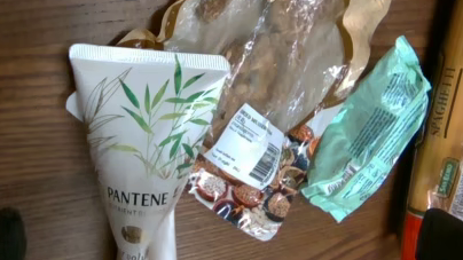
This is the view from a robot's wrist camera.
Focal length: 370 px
side-to-side offset of the tube located at (148, 91) from fingertips
=> The side-to-side move that centers the gripper on the tube located at (148, 91) is 0.033 m left.
Is the gap between the fingertips and the green packet smaller than 0.26 m? (yes/no)
=> yes
Give the depth of the white barcode label located at (244, 152) relative to the camera.
=> The estimated depth of the white barcode label located at (244, 152) from the camera is 0.222 m.
What depth would a depth sensor at the camera report for the tube located at (148, 91)?
=> From the lens, the tube located at (148, 91) is about 0.185 m away.
left or right to line up w/ the white barcode label located at (244, 152)?
=> The white barcode label located at (244, 152) is positioned to the gripper's right.
